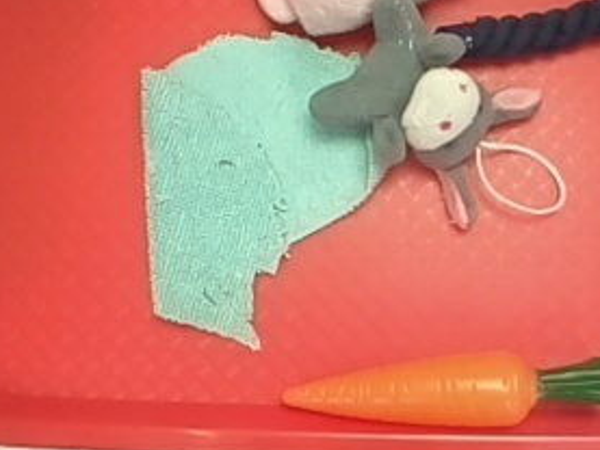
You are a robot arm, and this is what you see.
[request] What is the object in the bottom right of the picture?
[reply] An orange toy carrot
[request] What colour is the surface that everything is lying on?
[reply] The surface is red.
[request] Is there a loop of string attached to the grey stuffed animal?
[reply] Yes, a pale loop
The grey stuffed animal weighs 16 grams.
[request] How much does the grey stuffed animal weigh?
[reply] The grey stuffed animal weighs 16 grams.
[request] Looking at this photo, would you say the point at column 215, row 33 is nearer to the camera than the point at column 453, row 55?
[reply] No
